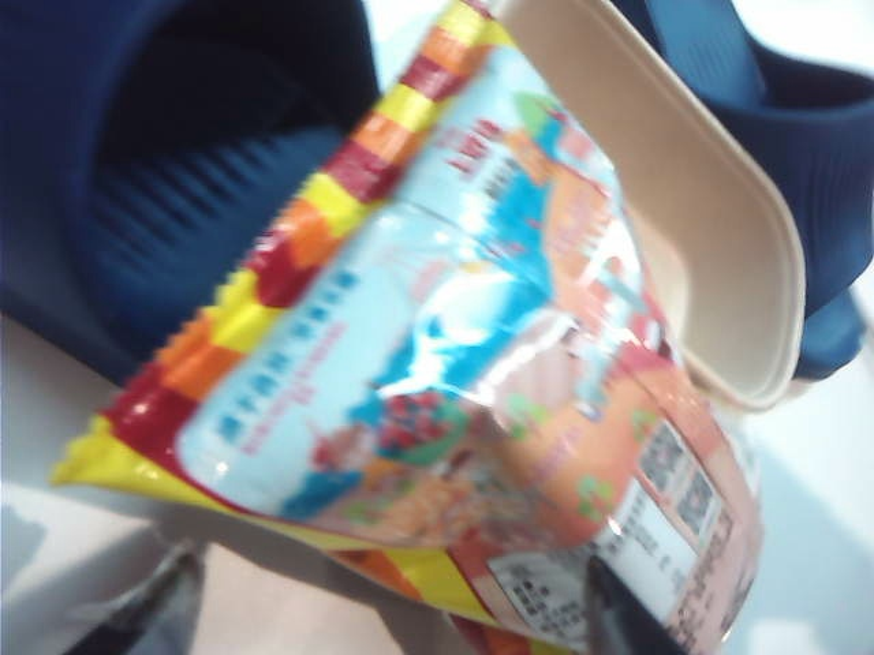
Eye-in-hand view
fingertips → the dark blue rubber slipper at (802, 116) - 10.8 inches
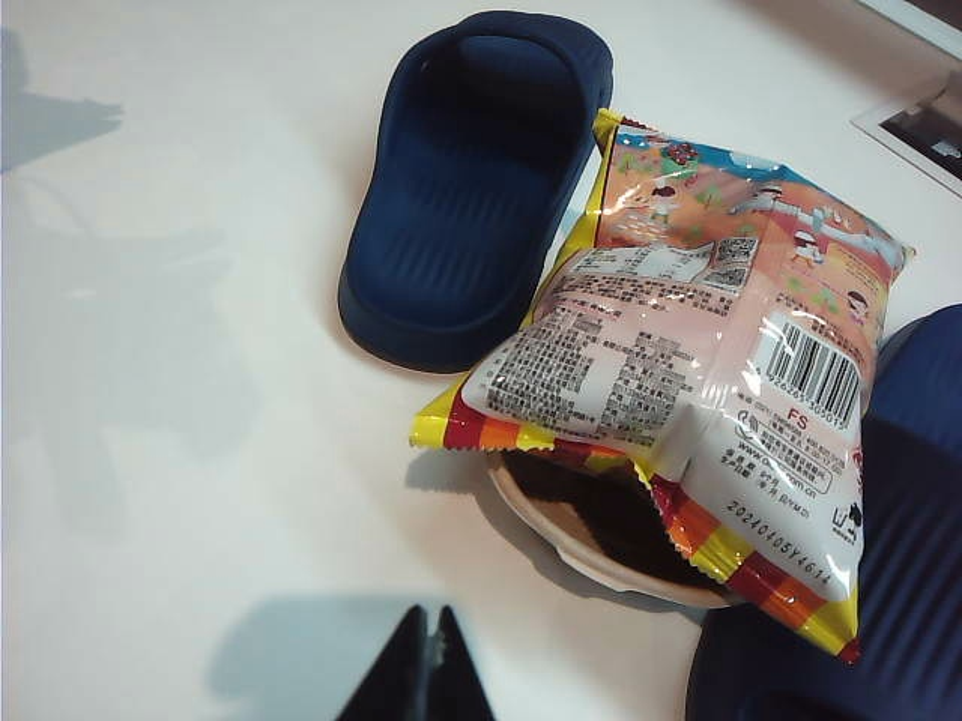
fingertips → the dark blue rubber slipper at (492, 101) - 13.4 inches
